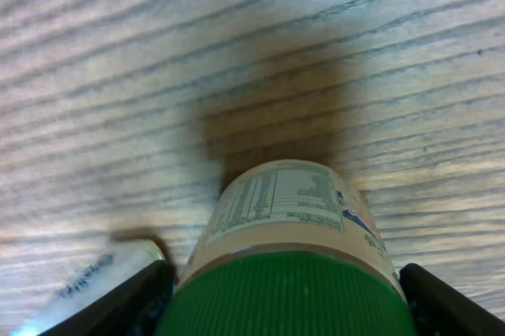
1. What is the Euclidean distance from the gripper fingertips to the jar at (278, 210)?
Around 2.7 cm to the jar at (278, 210).
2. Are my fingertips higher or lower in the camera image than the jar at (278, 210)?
The fingertips are lower in the camera image.
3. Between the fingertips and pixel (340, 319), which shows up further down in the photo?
Pixel (340, 319) is further down in the photo.
